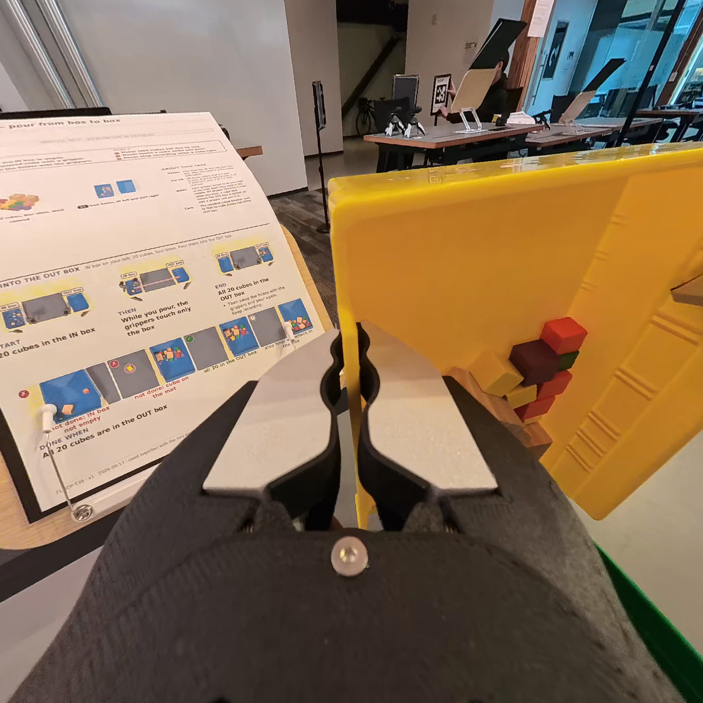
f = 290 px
- Camera-to-steeply tipped yellow box at <475, 266> range?
- ~17.4 cm
- Estimate depth: point <509, 64>.
- ~341.1 cm
- Compare point <387, 412> with point <231, 294>: which one is closer to the camera?
- Point <387, 412>
- depth of point <614, 458>
- ~20.8 cm
